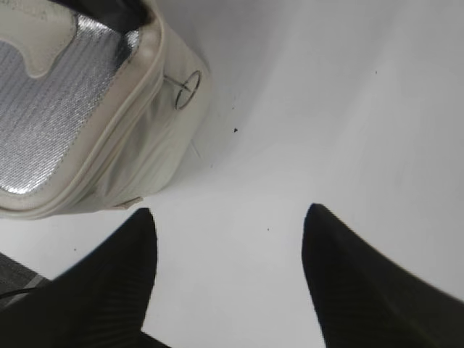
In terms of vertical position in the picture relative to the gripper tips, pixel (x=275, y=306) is further down.
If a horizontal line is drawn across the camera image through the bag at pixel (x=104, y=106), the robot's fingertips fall below it.
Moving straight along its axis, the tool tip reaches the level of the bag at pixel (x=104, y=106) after 0.07 m.
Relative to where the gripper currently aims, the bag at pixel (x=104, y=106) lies 0.06 m left and 0.03 m up.
